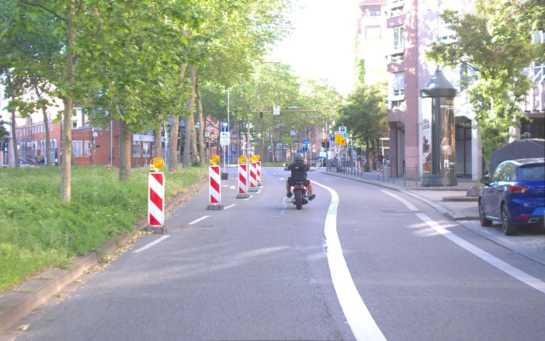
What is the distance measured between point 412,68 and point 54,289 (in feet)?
158

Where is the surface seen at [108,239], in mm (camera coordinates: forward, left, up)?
(14547, 2431, -1073)

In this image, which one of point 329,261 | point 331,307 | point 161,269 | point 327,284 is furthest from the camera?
point 329,261

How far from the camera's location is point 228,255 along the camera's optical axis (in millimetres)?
14790

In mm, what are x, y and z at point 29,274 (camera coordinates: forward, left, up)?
(10307, 2556, -1124)

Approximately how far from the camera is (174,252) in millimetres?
15148

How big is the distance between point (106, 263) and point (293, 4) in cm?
4023

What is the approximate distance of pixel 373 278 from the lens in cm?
1215

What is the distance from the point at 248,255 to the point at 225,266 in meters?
1.54

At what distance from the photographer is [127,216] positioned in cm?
1691

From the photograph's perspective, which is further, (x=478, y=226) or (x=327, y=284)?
(x=478, y=226)

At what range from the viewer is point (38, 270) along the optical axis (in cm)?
1065

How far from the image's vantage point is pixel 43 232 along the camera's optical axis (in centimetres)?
1242

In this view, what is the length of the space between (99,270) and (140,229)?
16.1ft

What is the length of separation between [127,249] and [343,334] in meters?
7.55

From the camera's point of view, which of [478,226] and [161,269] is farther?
[478,226]

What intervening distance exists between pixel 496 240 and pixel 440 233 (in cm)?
156

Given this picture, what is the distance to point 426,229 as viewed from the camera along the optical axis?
20.2 metres

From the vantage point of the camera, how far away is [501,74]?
32631 mm

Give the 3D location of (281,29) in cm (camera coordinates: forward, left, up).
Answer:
(5444, -61, 764)

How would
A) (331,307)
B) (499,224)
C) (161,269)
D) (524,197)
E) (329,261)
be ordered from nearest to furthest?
1. (331,307)
2. (161,269)
3. (329,261)
4. (524,197)
5. (499,224)

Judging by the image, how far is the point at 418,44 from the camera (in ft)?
183
